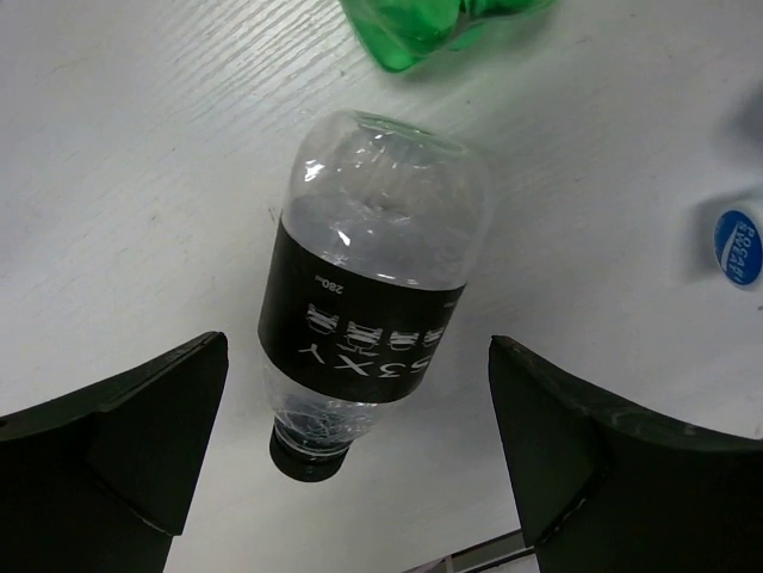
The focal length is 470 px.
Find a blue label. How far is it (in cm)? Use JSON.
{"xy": [737, 238], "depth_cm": 15.1}
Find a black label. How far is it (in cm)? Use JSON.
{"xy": [353, 337], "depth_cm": 13.2}
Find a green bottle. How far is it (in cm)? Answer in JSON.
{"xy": [398, 30], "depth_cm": 12.5}
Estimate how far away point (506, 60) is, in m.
0.158
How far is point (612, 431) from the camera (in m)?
0.072
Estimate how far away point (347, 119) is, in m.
0.167
